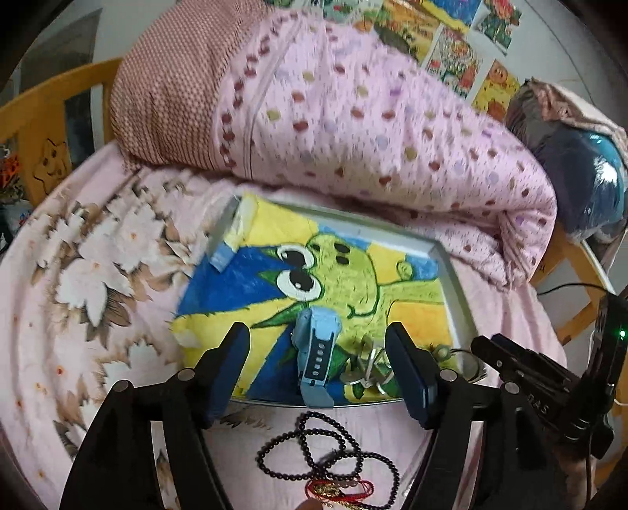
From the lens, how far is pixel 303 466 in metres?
0.158

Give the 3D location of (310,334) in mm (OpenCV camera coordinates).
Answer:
(-4, 60, 200)

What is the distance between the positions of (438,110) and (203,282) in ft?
1.334

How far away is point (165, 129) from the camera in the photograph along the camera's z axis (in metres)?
0.272

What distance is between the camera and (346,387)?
8.60 inches

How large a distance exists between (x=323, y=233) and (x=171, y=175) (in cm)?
28.0

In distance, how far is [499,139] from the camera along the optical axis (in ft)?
0.963

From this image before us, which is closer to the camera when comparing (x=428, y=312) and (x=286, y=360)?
(x=286, y=360)

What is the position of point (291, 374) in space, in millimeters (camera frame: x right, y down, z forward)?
(-23, 107, 216)

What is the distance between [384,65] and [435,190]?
226 millimetres

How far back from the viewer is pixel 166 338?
0.195 metres

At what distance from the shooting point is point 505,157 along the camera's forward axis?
0.893ft

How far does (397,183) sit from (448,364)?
25.5 centimetres

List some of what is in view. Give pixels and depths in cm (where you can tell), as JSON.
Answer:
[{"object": "light blue watch", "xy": [316, 353], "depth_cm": 18.8}, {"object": "rolled pink dotted quilt", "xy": [353, 118], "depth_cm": 27.2}, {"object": "dark bead necklace", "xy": [314, 447]}, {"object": "red-gold bracelet", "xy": [337, 489]}, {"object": "wooden bed rail", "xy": [47, 118]}, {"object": "shallow white box", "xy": [455, 283], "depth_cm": 33.7}]

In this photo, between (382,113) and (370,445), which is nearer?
(370,445)

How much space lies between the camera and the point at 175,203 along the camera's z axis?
0.309 meters

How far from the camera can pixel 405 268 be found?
362 mm

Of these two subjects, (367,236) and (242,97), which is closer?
(242,97)
